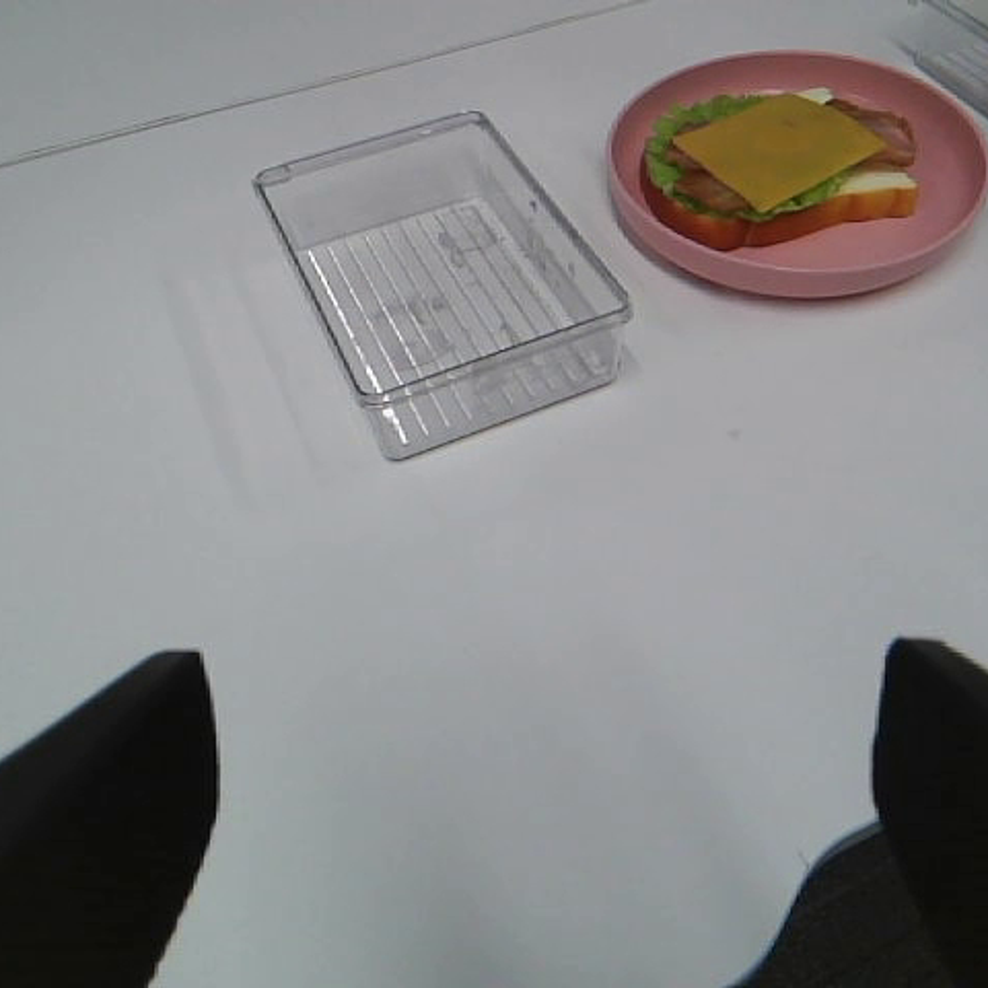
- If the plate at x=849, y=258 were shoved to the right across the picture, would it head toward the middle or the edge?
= the edge
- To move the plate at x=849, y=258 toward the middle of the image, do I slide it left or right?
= left
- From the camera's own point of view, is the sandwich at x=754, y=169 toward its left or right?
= right
